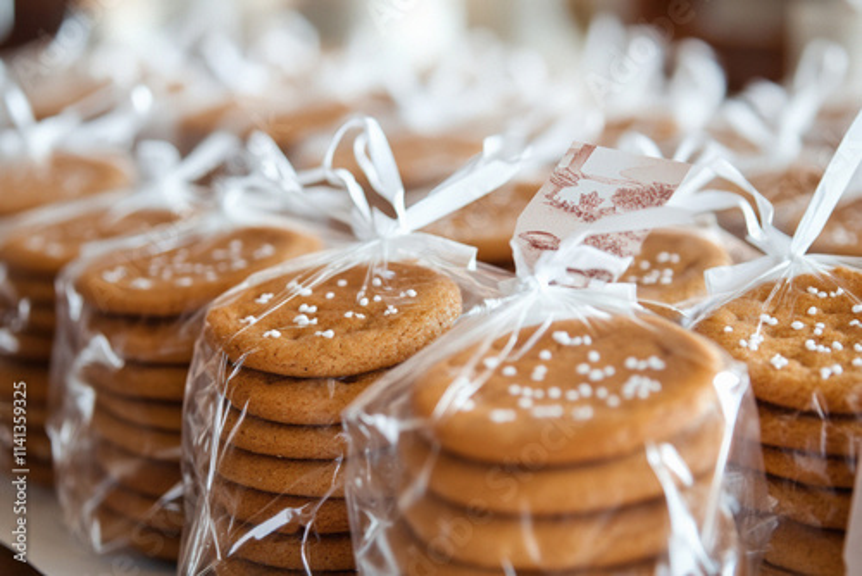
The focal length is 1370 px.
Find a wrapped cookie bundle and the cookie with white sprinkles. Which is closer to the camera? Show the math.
Wrapped cookie bundle: at (145, 359), depth ≈ 44.2 cm
Cookie with white sprinkles: at (335, 319), depth ≈ 39.0 cm
Compare the depths: 39.0 < 44.2
Closer to the camera: cookie with white sprinkles
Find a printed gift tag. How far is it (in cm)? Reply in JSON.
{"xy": [595, 200], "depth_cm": 36.8}
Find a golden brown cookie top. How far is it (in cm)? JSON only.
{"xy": [571, 392], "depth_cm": 33.3}
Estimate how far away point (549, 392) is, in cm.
33.5
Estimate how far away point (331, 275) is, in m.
0.417
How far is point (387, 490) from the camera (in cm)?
34.8
